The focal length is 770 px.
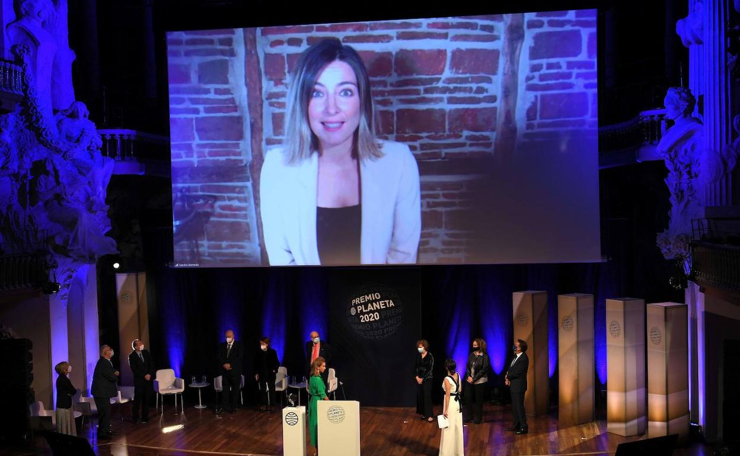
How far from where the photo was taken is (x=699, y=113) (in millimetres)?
10586

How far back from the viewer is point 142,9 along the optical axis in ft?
47.0

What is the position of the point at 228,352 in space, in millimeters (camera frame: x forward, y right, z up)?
(11852, -2173, -1909)

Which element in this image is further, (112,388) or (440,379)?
(440,379)

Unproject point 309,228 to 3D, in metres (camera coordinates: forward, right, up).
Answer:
(11.57, -0.90, -0.01)

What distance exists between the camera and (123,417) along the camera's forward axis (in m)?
11.8

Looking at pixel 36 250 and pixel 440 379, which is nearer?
pixel 36 250

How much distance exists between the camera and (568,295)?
37.1 ft

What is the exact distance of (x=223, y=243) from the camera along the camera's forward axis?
11.8 m

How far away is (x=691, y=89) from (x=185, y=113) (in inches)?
290

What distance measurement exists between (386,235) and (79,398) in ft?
17.3

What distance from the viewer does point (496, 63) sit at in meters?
11.0

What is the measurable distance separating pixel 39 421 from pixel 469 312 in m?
6.62

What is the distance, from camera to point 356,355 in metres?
12.1

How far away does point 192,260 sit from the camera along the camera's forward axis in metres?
11.9

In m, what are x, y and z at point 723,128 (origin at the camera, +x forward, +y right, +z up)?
(10.13, 4.64, 1.30)

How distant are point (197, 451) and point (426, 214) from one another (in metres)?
4.57

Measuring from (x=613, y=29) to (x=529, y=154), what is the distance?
170 inches

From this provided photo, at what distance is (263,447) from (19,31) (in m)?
6.55

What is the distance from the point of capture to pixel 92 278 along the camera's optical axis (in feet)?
40.2
